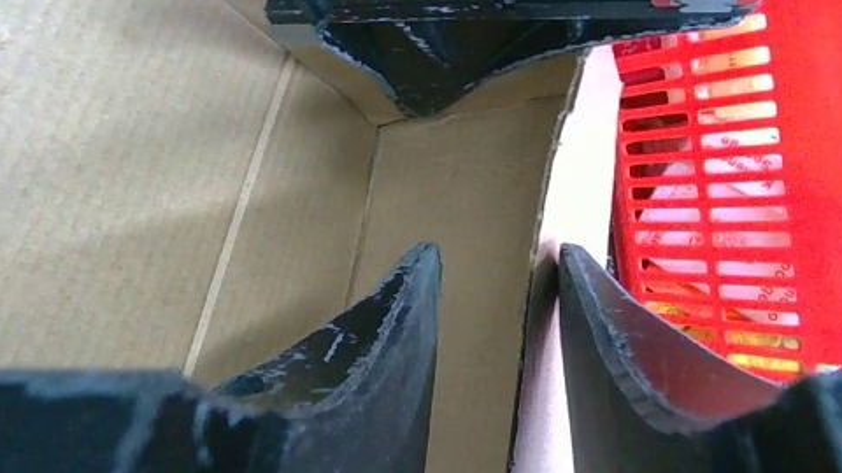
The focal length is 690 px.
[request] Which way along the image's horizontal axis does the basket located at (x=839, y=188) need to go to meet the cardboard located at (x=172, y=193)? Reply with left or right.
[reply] Left.
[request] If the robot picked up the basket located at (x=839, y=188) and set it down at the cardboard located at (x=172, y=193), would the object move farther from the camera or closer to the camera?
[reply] Closer.
